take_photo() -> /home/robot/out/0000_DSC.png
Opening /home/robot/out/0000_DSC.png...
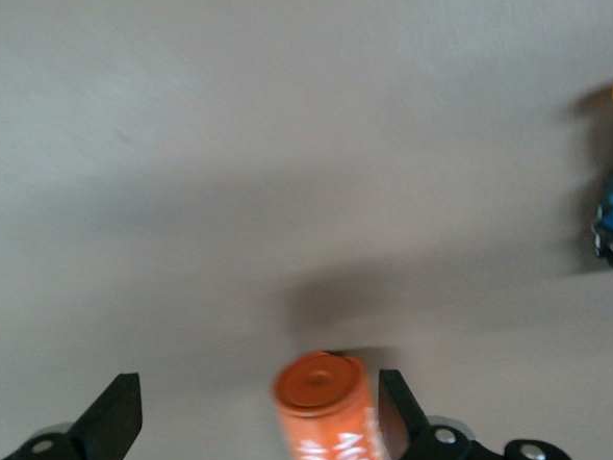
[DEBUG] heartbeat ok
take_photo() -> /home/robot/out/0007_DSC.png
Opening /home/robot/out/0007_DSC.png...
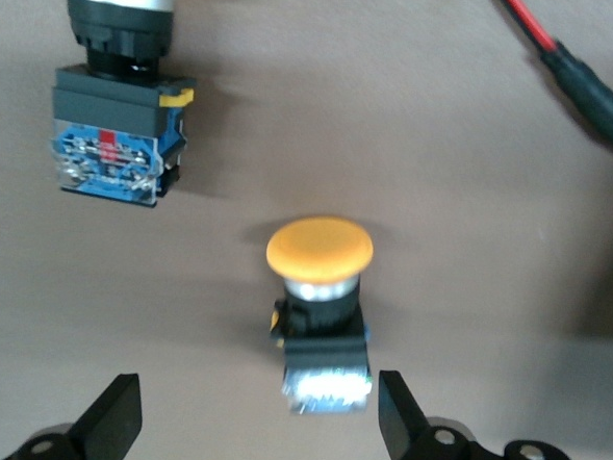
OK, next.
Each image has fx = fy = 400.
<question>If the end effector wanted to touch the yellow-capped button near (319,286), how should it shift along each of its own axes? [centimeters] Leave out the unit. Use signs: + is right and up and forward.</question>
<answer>2, 4, -2</answer>
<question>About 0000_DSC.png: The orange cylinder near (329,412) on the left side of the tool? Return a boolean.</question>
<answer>false</answer>
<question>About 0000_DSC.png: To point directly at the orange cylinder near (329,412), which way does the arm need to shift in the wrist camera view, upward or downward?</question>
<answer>down</answer>
